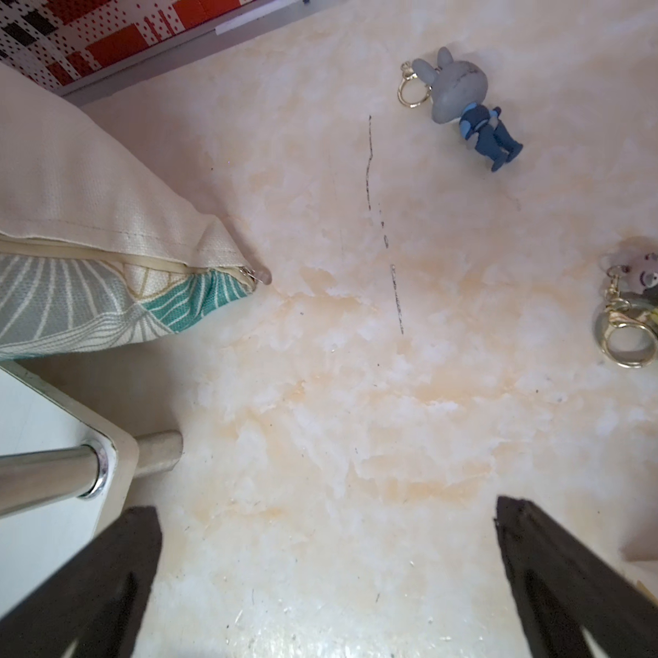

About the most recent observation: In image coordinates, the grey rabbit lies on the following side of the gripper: right.
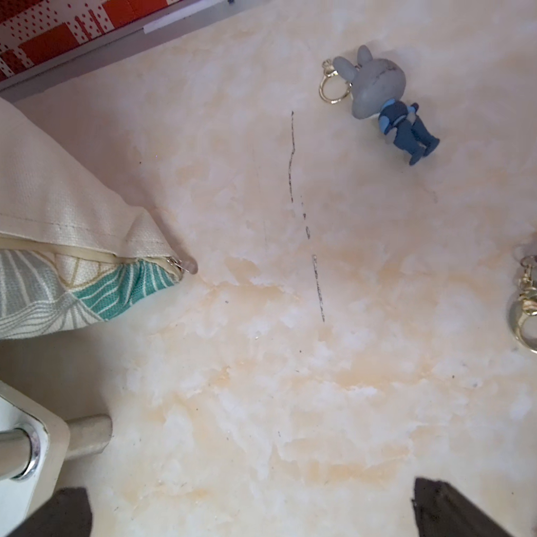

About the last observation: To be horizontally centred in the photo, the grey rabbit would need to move left.
